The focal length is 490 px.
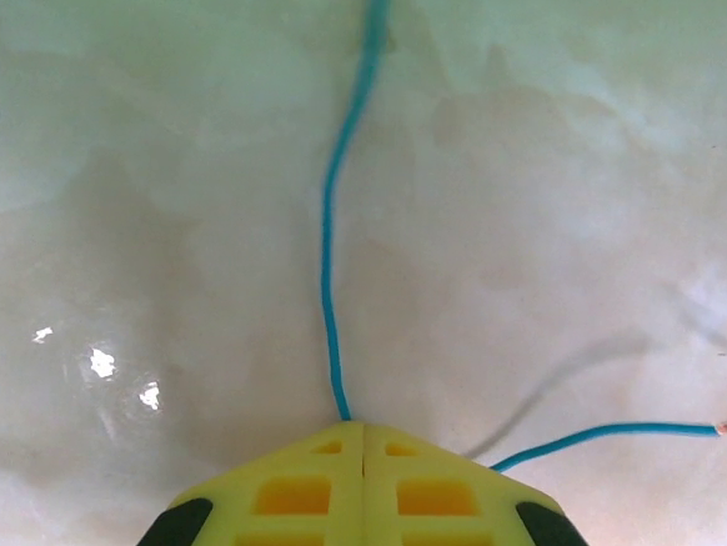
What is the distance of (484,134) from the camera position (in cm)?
8.8

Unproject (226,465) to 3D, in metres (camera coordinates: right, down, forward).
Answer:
(-0.026, 0.037, 0.093)

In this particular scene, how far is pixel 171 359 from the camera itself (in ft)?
0.29

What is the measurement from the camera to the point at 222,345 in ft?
0.29

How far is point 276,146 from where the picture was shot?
8.4 centimetres

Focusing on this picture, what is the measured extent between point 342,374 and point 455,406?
0.077 feet

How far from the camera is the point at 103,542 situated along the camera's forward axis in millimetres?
93

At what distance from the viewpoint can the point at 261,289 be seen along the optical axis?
0.09 m

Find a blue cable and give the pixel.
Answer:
(327,219)

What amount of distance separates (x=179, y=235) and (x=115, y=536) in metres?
0.06

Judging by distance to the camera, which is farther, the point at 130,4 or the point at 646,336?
the point at 646,336

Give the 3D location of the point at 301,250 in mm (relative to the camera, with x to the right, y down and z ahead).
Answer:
(-11, -4, 88)

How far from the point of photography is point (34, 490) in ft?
0.29

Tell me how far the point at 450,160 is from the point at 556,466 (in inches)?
2.63

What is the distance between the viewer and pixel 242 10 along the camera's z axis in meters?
0.08

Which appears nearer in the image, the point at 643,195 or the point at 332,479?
the point at 332,479
